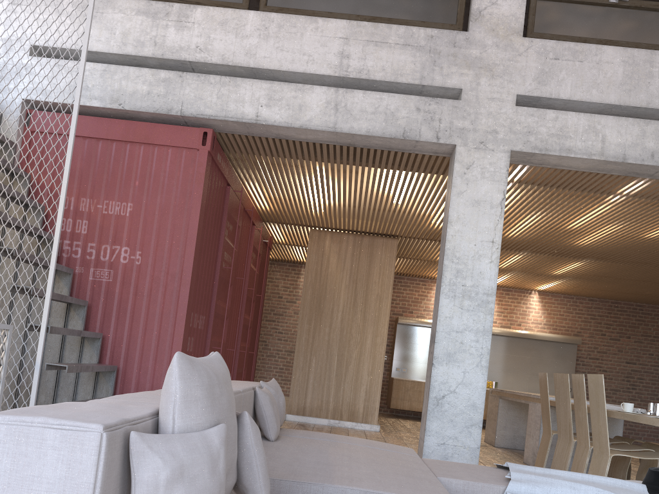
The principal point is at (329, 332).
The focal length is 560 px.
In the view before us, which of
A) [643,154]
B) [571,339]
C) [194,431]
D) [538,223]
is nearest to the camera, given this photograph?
[194,431]

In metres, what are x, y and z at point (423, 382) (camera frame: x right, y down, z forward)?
(2.01, 1.08, 12.10)

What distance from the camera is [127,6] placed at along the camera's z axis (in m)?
5.64

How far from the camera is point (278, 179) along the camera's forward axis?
721cm

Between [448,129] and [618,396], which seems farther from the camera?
[618,396]

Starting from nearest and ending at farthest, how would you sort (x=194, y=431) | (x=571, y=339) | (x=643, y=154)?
(x=194, y=431), (x=643, y=154), (x=571, y=339)

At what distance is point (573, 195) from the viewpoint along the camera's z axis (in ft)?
21.3

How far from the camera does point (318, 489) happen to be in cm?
261

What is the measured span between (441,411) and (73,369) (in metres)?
3.25

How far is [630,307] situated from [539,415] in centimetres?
764

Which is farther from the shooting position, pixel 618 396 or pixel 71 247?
pixel 618 396

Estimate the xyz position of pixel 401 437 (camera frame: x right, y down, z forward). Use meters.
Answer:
(1.12, 1.64, 8.78)

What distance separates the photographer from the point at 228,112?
5.55 m

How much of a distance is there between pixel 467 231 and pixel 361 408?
14.7ft

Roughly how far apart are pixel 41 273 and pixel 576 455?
5493 millimetres

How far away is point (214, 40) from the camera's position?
5596 mm

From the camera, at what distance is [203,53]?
5589 millimetres

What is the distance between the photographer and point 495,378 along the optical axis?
12711 mm

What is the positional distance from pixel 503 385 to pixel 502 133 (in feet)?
26.9

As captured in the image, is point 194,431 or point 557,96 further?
point 557,96

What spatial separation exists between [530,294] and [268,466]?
1165 centimetres

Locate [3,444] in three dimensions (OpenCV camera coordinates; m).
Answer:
(-0.78, 0.27, 1.35)

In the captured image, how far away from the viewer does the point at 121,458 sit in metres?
1.46
